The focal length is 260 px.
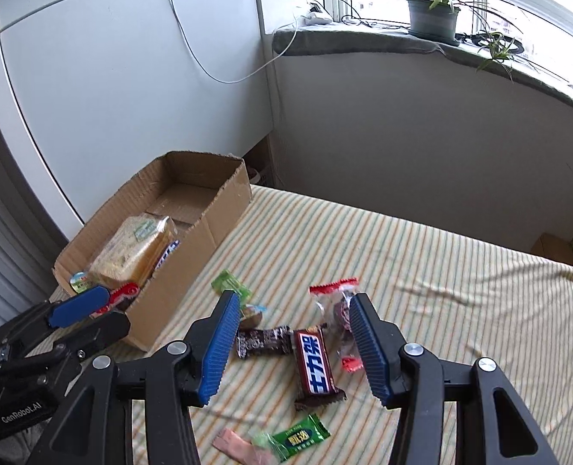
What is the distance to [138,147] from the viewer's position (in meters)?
0.408

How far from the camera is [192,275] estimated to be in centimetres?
27.6

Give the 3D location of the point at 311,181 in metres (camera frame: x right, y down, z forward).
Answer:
(0.086, -0.174, 0.882)

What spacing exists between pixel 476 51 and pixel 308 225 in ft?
2.065

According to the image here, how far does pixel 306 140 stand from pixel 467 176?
1.612 feet

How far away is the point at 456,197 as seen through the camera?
645 mm

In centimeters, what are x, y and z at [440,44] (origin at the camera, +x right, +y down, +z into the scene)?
(34.7, -42.9, 40.6)

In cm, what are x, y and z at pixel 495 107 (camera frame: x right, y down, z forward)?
(49.5, -29.7, 42.3)

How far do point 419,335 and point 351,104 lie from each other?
1.979ft

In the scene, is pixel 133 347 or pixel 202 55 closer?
pixel 133 347

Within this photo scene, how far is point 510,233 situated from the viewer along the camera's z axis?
610 mm

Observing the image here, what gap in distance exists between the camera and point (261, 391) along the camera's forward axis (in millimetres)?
198

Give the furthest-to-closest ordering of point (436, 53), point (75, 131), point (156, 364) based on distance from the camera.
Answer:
point (436, 53) > point (75, 131) > point (156, 364)

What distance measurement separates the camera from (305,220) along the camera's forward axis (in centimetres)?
32.9

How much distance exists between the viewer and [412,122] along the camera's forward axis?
0.574 m

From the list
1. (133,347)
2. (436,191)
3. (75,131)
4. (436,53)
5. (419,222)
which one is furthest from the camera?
(419,222)

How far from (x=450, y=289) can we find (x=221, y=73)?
61.2 centimetres

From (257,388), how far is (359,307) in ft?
0.507

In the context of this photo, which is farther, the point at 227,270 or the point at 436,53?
the point at 436,53

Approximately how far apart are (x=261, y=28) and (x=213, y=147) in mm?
375

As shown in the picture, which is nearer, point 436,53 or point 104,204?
point 104,204

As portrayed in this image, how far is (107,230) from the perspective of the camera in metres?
0.313

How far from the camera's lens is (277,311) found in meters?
0.252
